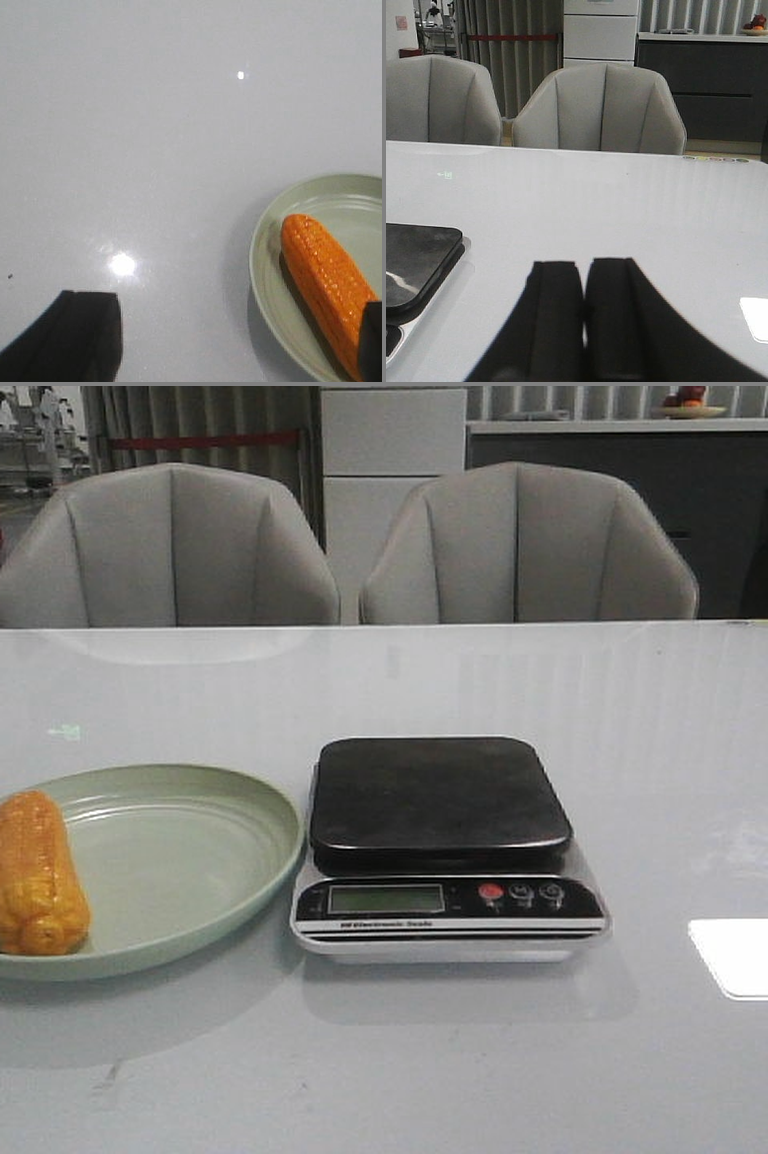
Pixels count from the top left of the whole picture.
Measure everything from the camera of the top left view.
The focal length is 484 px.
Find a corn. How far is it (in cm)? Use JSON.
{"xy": [324, 278], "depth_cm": 32.8}
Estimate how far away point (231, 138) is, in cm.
45.5
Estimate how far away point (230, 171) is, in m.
0.429
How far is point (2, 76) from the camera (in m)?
0.454
